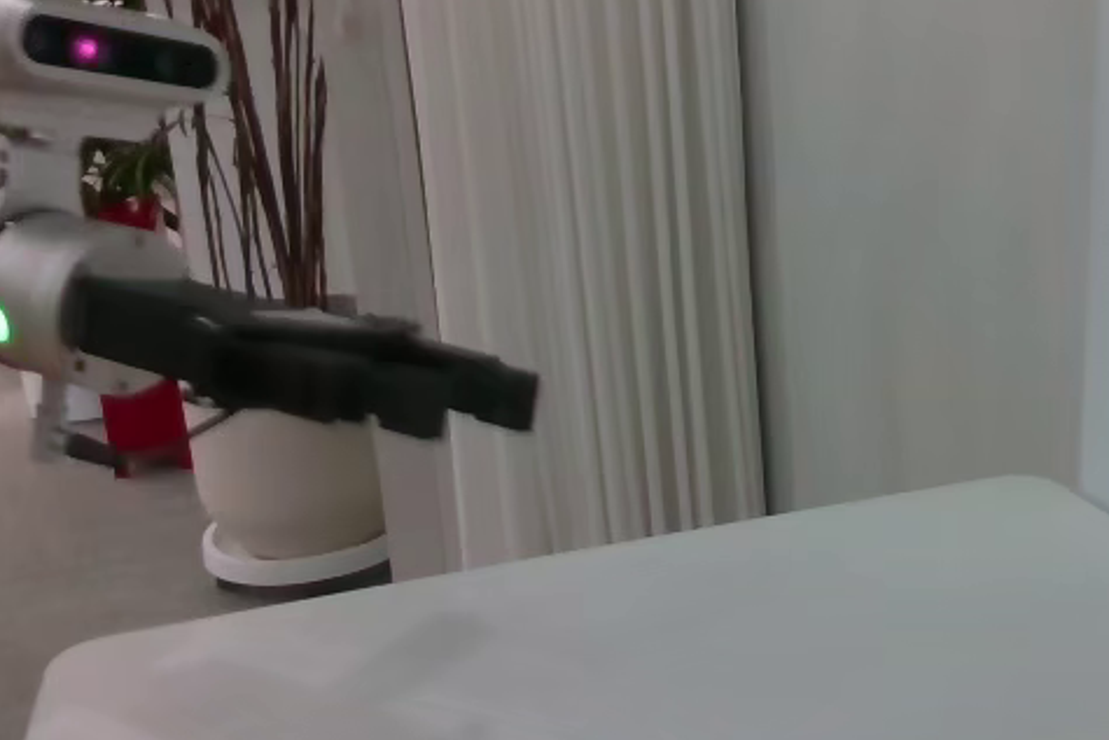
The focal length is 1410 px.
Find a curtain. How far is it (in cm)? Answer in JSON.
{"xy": [573, 152], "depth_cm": 170.6}
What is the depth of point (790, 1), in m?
1.620
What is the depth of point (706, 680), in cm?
67.6
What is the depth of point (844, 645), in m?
0.703
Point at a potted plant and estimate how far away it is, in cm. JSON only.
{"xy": [269, 479], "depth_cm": 232.2}
